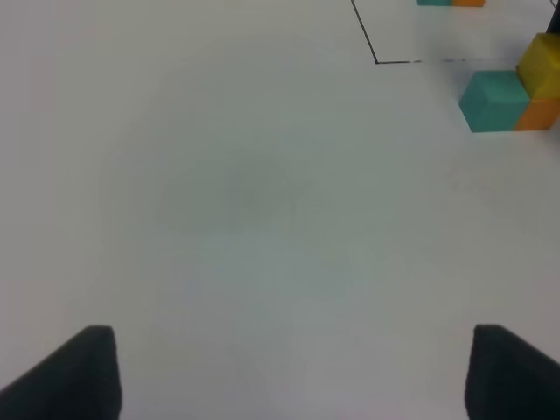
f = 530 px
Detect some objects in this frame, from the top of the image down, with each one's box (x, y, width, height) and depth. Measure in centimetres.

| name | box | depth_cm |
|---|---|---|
| yellow cube | [518, 33, 42, 66] | 46.0 |
| teal cube | [459, 71, 71, 61] | 46.8 |
| orange cube | [514, 99, 46, 32] | 48.9 |

